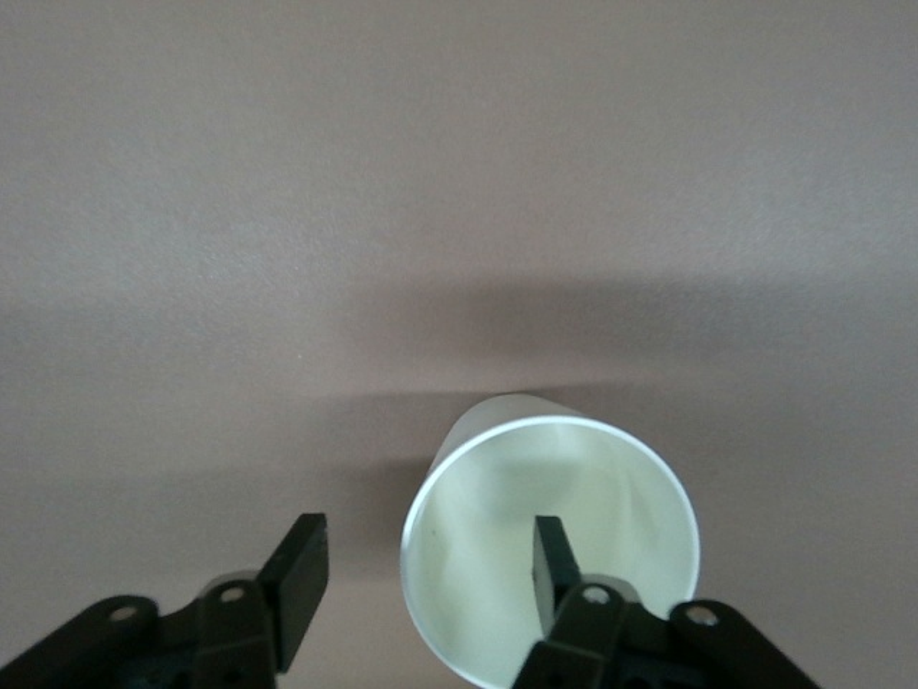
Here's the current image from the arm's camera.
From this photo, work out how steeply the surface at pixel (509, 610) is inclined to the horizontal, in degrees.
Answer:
84
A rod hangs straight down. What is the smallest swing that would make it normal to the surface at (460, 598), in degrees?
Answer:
84
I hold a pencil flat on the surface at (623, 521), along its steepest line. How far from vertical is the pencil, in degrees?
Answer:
1
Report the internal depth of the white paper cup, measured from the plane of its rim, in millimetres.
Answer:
82
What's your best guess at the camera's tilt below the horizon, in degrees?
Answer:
83
